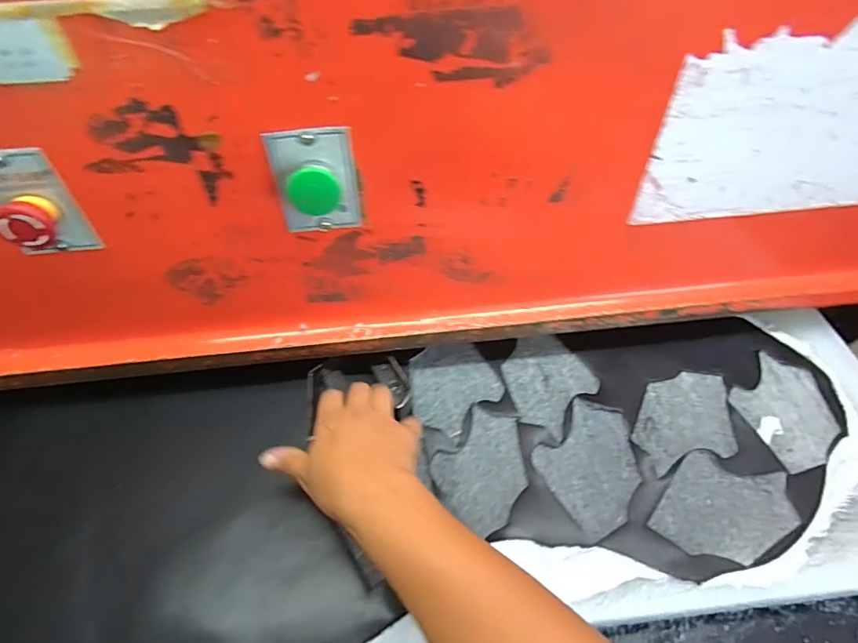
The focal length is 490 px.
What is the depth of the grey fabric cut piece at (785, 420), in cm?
53.4
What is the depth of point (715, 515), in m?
0.46
